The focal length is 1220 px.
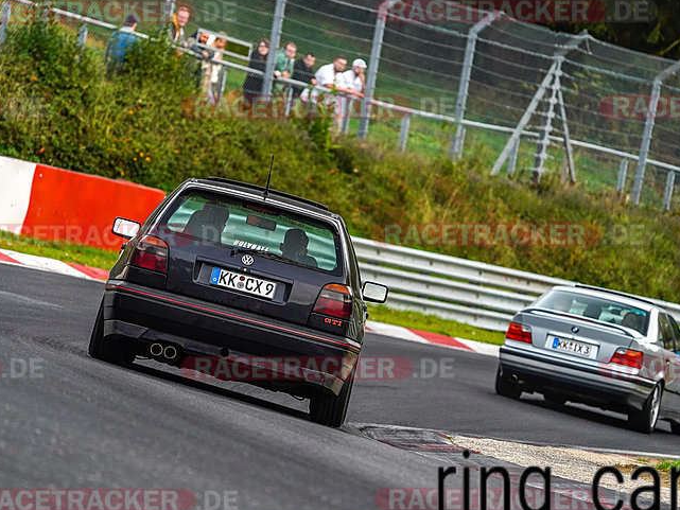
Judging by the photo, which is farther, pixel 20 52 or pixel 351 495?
pixel 20 52

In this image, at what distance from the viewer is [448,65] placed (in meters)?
23.2

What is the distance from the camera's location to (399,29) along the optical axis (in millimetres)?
22548

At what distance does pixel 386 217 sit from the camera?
75.0 feet

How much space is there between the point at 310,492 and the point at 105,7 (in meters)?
16.8

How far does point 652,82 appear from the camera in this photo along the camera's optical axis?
24.8 m

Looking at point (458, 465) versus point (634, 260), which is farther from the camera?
point (634, 260)

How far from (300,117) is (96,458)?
18.8 meters

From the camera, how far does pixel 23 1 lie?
64.6 feet

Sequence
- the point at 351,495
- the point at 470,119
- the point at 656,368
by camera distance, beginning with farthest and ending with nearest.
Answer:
the point at 470,119 → the point at 656,368 → the point at 351,495

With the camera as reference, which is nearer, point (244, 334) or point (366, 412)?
point (244, 334)

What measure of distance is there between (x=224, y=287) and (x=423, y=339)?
9.71 metres

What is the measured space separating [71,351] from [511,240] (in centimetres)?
1628

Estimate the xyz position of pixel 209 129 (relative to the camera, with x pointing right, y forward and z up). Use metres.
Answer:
(-2.30, 21.56, 2.21)

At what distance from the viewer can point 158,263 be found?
25.5 ft

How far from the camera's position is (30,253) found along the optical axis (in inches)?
590

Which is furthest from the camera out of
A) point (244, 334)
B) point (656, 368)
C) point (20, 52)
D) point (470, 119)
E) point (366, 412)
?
point (470, 119)

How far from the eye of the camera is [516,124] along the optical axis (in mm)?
24807

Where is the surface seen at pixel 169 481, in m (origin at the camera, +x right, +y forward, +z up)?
(-0.71, 5.10, -0.95)

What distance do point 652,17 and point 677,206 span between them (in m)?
12.4

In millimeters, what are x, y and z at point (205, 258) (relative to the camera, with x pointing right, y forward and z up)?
(-859, 7789, -20)

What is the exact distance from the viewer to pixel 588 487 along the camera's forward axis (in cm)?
803

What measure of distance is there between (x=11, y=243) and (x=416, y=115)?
35.5ft
